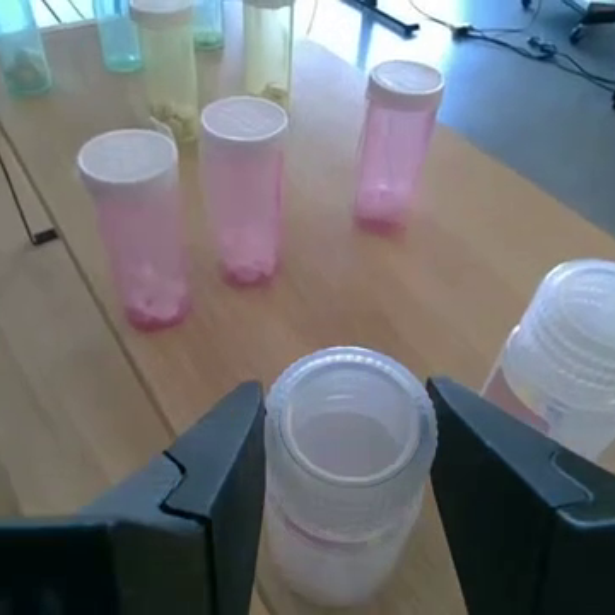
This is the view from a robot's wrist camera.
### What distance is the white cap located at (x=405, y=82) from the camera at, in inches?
7.3 in

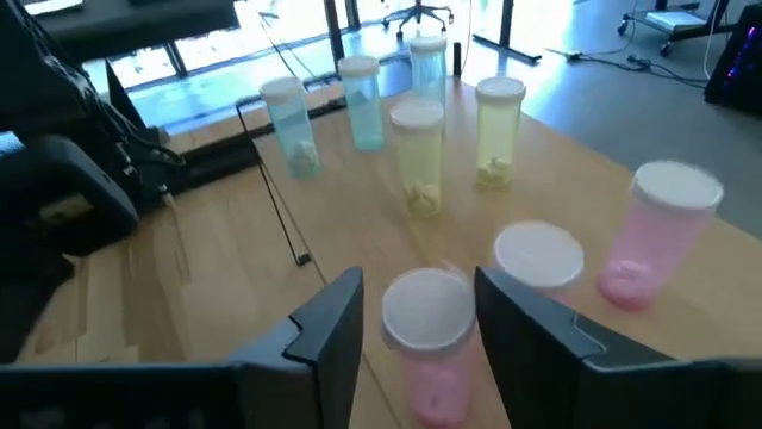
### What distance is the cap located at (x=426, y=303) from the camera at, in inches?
4.2 in

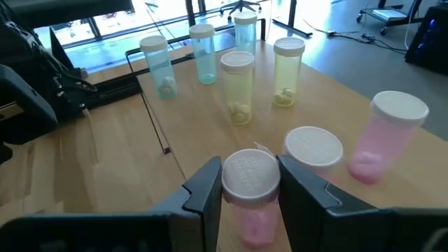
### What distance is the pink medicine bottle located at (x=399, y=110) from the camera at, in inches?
4.8 in

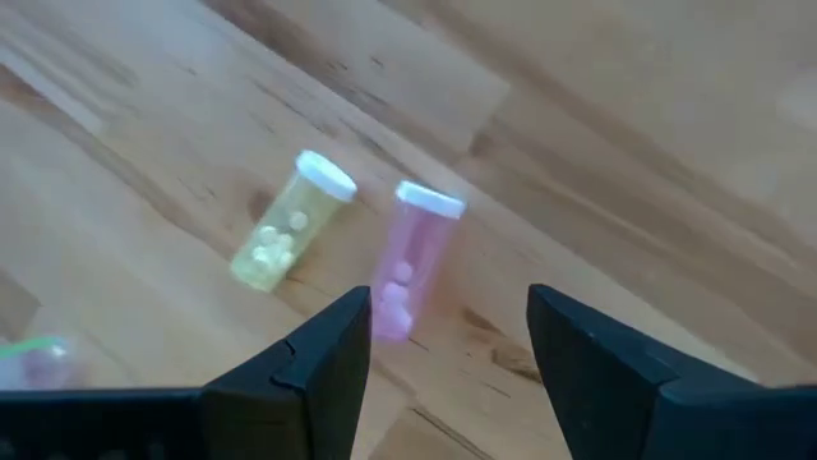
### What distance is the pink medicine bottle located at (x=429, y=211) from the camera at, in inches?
7.0 in

